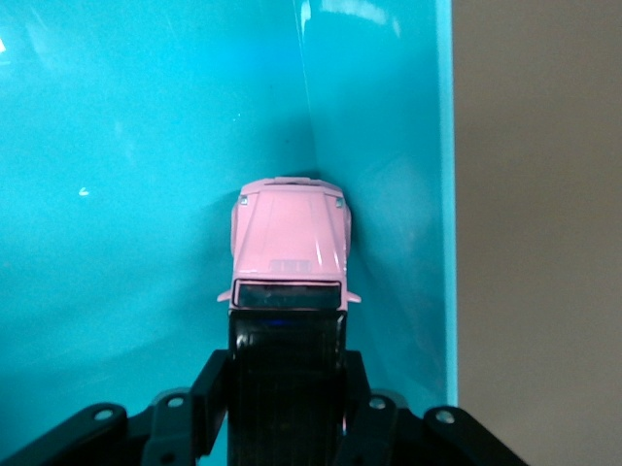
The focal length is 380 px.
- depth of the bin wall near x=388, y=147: 12 cm.
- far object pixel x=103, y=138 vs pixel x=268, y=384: Pixel x=103, y=138.
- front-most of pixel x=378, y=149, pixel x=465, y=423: Pixel x=465, y=423.
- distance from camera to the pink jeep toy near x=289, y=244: 14 cm.
